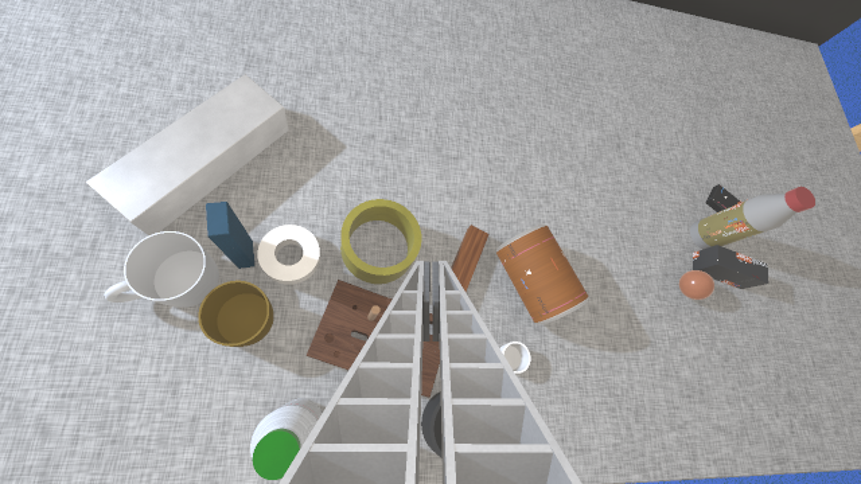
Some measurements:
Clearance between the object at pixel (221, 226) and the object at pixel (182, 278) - 0.02 m
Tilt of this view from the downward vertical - 22 deg
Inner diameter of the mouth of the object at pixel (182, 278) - 0.07 m
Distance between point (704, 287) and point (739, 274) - 0.07 m
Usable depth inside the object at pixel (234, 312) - 0.05 m
